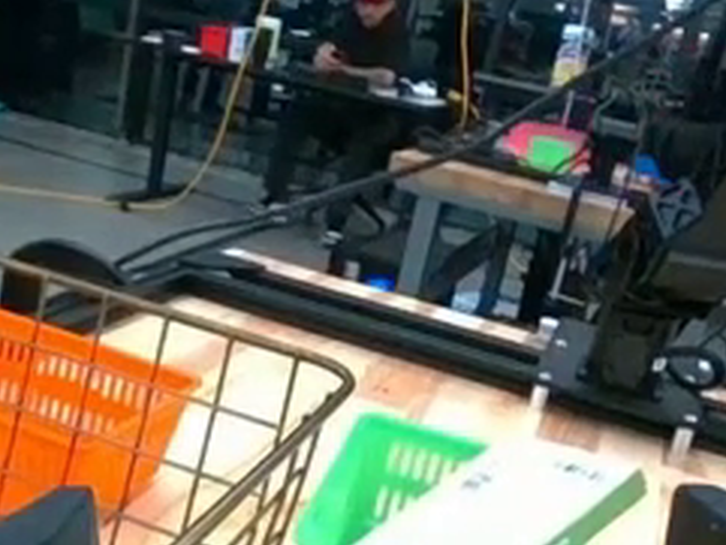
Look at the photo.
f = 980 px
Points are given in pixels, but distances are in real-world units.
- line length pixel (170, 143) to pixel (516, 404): 358.1 cm
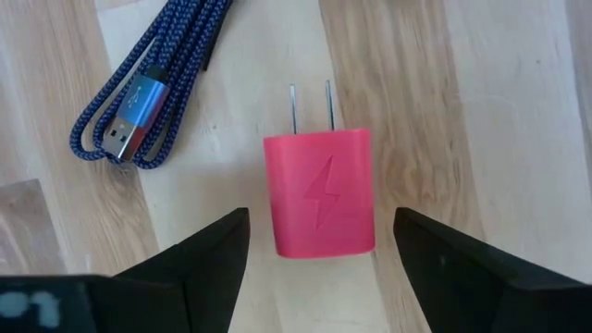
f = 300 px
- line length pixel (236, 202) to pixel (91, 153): 5.8 cm
